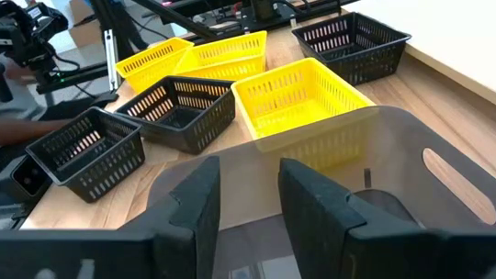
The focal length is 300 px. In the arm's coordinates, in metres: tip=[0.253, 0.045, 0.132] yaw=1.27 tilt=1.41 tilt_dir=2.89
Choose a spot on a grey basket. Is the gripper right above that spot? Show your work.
Grey basket: pixel (411, 188)
Where the gripper would land: below the image
Offset right in the image ≈ 0.106 m
Offset up in the image ≈ 0.093 m
Image right, in the arm's axes = (cos(yaw), sin(yaw)) = (cos(1.27), sin(1.27)) = (0.296, 0.955)
Image up, in the arm's axes = (-sin(yaw), cos(yaw)) = (-0.955, 0.296)
Move = offset right · image right + offset up · image up = 0.106 · (0.296, 0.955) + 0.093 · (-0.955, 0.296) = (-0.057, 0.129) m
New position = tip + move = (0.253, 0.045) + (-0.057, 0.129) = (0.196, 0.174) m
Distance to move = √((-0.057)² + 0.129²) = 0.141 m
Lined up (within 0.02 m)? 0.141 ≥ 0.02, so no
